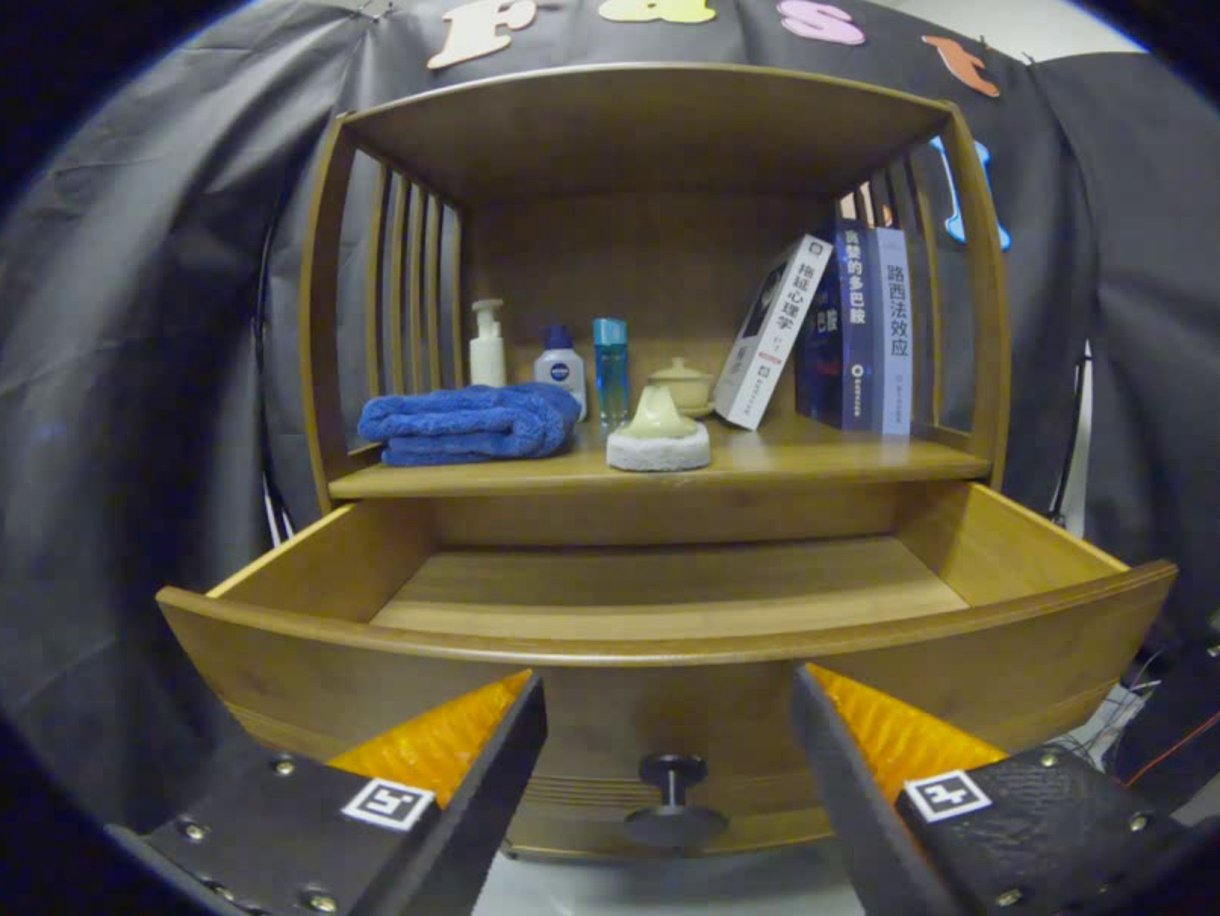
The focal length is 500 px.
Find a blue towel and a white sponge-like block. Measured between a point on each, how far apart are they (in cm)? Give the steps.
Blue towel: at (482, 423), depth ≈ 36.3 cm
White sponge-like block: at (636, 453), depth ≈ 33.2 cm
Gap in the image plane ≈ 12.8 cm
Depth gap = 36.3 − 33.2 = 3.1 cm
Distance = √(gap in the image plane² + depth gap²) = √(12.8² + 3.1²) = 13.2 cm
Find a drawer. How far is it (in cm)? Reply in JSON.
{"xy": [911, 582], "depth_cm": 39.2}
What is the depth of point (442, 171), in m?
0.407
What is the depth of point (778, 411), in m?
0.658
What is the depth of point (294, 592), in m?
0.246
